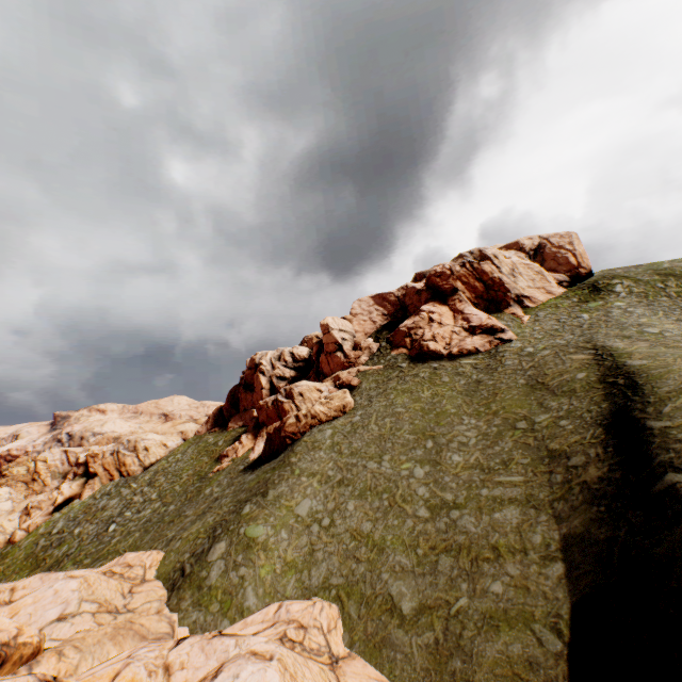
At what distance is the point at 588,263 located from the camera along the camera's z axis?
172ft

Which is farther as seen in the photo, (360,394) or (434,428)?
(360,394)

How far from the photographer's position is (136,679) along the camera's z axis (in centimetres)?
1179

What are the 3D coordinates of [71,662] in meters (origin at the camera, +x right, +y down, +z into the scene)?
(-10.22, 12.20, 12.95)

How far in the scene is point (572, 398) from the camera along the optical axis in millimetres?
25359

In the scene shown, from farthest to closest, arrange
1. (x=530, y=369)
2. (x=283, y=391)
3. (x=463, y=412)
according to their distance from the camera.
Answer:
(x=283, y=391) → (x=530, y=369) → (x=463, y=412)

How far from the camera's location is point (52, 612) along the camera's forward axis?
60.3 ft

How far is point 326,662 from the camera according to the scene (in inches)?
585

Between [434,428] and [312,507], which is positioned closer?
[312,507]

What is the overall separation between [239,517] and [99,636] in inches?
445

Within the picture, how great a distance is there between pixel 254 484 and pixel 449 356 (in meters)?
25.9

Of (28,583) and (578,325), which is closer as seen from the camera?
(28,583)

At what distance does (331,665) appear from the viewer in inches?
578

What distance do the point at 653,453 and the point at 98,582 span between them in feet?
102

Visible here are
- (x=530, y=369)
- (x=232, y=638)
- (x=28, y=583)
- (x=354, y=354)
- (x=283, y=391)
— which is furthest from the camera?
(x=354, y=354)

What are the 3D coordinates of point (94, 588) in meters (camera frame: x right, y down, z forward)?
(-14.66, 14.72, 20.27)

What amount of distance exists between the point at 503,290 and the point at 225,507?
142ft

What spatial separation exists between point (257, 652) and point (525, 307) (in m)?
48.1

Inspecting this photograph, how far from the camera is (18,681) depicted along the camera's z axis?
35.7 feet

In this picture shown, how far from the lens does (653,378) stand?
70.0 feet

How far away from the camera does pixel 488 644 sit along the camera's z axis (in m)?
13.5

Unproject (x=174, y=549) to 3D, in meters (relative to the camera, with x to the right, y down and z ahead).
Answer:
(-12.85, 16.06, 26.28)

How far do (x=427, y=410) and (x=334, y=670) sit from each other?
21.5 metres
